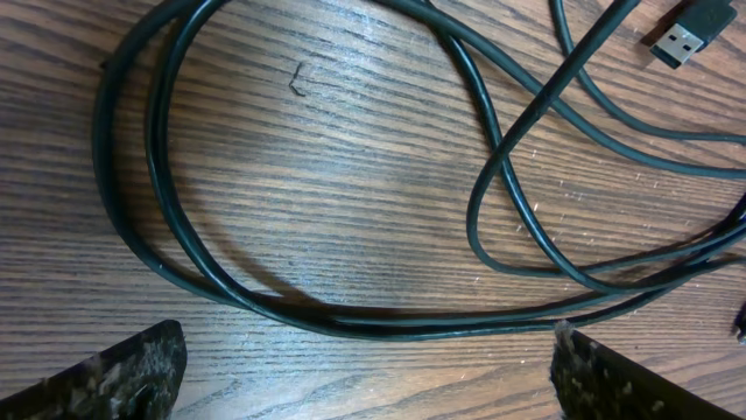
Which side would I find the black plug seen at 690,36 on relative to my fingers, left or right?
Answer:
right
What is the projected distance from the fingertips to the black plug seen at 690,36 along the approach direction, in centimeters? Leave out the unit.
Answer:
7.8
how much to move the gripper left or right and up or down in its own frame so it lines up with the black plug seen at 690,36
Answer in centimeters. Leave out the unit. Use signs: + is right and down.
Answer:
[11.4, -6.9]
